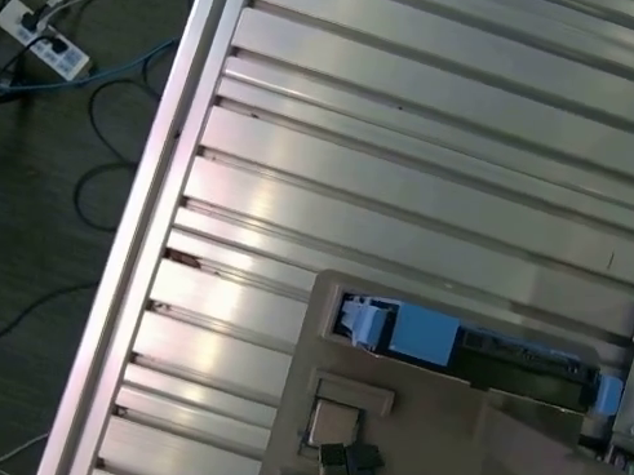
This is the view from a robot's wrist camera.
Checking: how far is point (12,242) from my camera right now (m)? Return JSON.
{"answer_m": 1.193}

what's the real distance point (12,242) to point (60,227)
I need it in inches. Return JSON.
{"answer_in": 4.6}

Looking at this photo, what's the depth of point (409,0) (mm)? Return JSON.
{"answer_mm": 404}

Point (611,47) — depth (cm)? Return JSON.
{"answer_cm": 40.5}

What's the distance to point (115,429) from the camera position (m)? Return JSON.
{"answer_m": 0.361}

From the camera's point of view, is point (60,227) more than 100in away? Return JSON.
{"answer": false}

